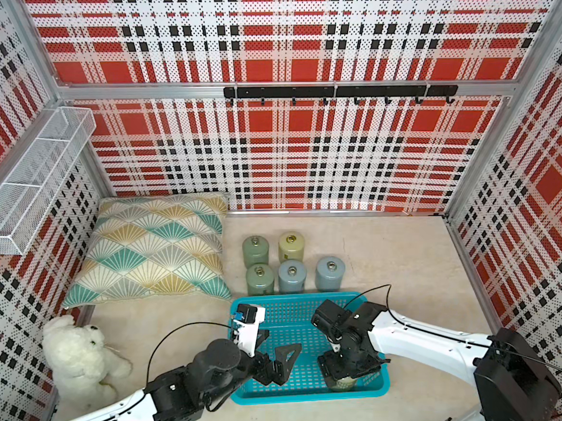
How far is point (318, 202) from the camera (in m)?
1.280
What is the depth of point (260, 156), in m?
1.124
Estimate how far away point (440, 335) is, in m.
0.523
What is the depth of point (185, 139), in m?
1.062
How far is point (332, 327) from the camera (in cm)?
68.8
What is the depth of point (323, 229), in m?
1.196
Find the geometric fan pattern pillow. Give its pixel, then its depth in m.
(164, 245), 0.936 m
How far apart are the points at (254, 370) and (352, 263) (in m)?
0.564
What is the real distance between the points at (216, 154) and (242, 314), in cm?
63.7
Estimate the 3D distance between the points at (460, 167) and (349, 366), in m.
0.790
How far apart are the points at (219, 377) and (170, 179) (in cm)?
81.0
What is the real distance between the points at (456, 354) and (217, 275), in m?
0.607
